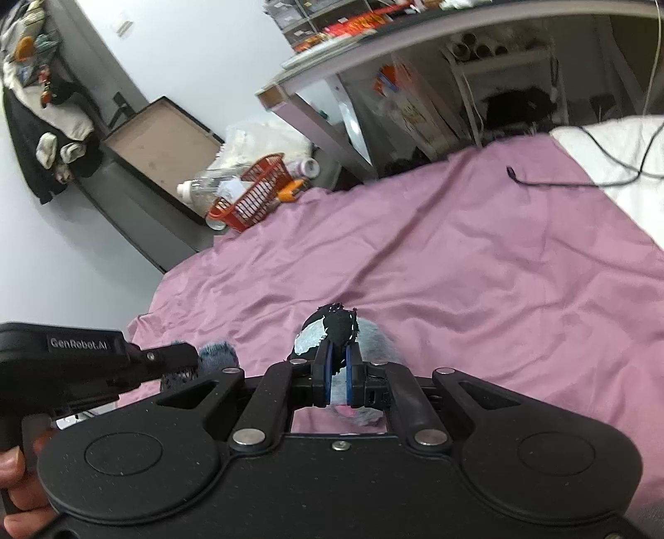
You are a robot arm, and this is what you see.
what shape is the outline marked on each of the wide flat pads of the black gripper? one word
Oval
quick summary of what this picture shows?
A black gripper reaches over a wrinkled pink sheet toward a fuzzy object with black and pale patches, with a second hand-held device on the left and a red basket and cluttered desk behind.
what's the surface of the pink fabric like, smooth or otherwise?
Wrinkled, with soft folds
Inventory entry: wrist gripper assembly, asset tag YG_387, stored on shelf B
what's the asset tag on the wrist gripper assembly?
The asset tag is YG_387.
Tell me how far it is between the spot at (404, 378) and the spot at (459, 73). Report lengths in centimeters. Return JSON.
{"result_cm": 73.3}
